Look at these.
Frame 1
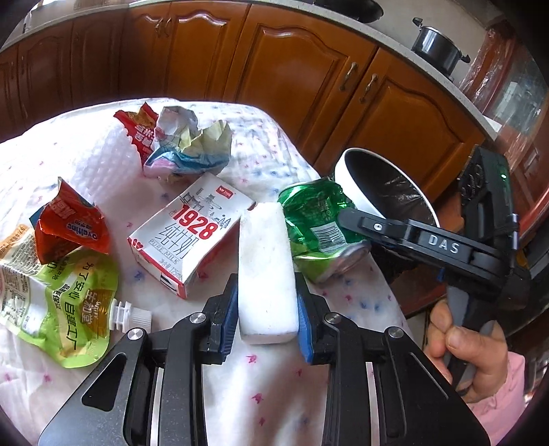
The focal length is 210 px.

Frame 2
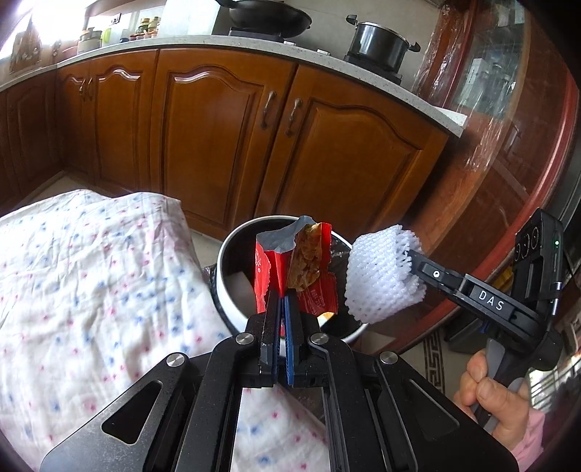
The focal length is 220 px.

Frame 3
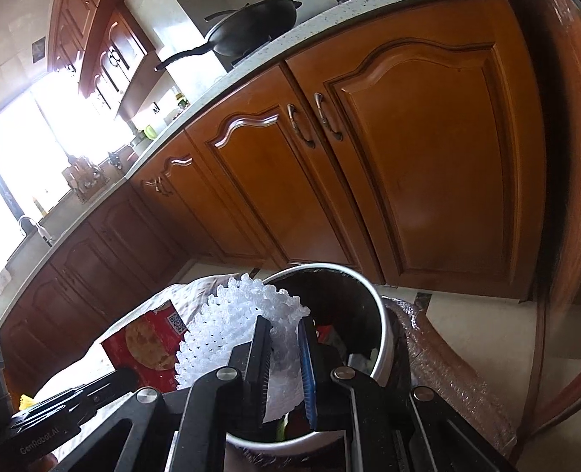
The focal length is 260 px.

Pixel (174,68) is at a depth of 94.2 centimeters.
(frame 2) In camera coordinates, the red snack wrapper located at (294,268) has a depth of 12.7 centimeters.
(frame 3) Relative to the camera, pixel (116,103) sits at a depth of 132.1 centimeters.
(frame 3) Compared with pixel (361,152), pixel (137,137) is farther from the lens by 88.4 centimeters.
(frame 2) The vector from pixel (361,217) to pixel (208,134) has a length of 52.8 centimeters.
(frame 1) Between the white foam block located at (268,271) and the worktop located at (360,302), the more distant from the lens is the worktop.
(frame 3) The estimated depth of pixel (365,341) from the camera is 28.0 centimeters.
